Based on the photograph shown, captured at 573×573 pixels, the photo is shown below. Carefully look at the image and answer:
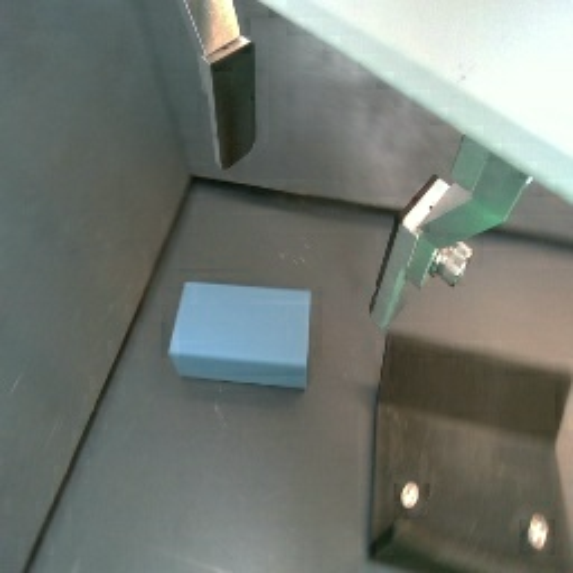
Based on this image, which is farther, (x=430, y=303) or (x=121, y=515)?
(x=430, y=303)

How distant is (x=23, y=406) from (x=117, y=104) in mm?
205

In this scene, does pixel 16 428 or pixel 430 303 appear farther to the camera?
pixel 430 303

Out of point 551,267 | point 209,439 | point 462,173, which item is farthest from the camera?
point 551,267

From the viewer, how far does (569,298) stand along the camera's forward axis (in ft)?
0.963

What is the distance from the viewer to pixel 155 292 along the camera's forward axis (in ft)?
1.026

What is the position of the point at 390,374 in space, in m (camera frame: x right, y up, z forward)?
(0.079, -0.046, 0.249)

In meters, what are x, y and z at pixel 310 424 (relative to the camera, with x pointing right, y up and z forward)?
(0.022, -0.074, 0.256)

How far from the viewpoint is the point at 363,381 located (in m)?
0.269

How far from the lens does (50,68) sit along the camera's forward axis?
0.913 ft

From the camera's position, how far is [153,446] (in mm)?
253

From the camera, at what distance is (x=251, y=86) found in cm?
15.6

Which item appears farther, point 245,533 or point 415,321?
point 415,321

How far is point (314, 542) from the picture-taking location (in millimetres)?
222

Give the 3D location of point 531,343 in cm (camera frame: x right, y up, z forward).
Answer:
(20.1, -3.3, 27.7)

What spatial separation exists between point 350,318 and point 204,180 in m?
0.192

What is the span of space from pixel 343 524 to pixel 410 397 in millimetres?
80

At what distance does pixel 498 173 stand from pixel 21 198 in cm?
29.0

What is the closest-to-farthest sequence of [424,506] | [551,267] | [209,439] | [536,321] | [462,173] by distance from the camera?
1. [462,173]
2. [424,506]
3. [209,439]
4. [536,321]
5. [551,267]

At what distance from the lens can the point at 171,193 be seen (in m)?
0.343

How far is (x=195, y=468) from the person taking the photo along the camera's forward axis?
0.245m

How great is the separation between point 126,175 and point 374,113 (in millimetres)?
231

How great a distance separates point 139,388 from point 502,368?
10.34 inches
